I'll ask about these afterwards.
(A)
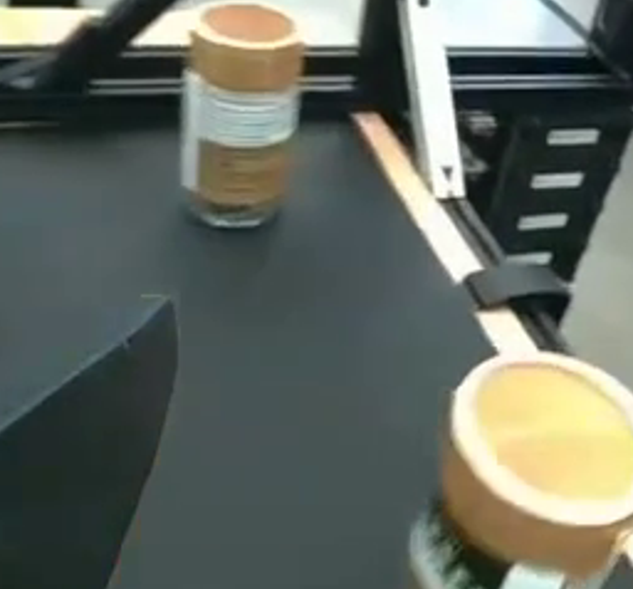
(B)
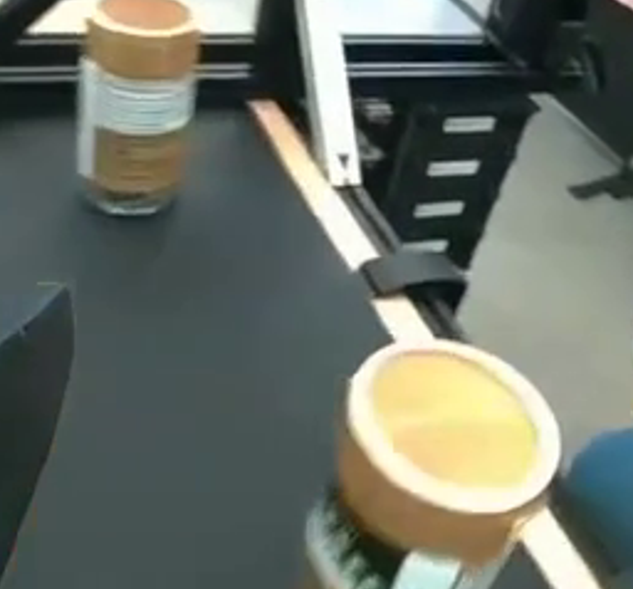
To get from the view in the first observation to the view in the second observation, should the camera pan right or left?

right

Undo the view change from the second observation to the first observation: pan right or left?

right

